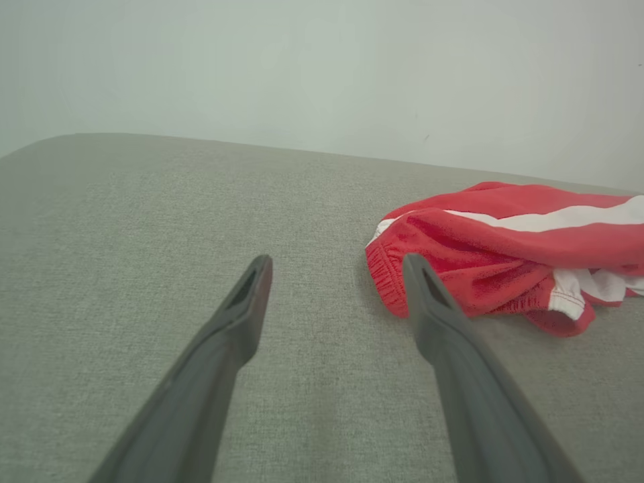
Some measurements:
How far would I have to move to get from point <585, 312> to point <244, 415> in a straight line in centimetres? Round it.
22 cm.

Find the real distance, not the image one, between point <563, 349> and point <182, 179>. [centimetres] Round it.
37 cm.

From the camera's point of view, which is nearer: point <244, 415> or point <618, 182>?
Point <244, 415>.

How far away does point <585, 312> sit from the point where this was shot in centimetres? Round it.
20 cm.

Work out which of point <491, 229> and point <355, 133> is closer to the camera.
Point <491, 229>.

Distance, point <618, 182> to point <491, 229> in centimetres? Round it.
77 cm.

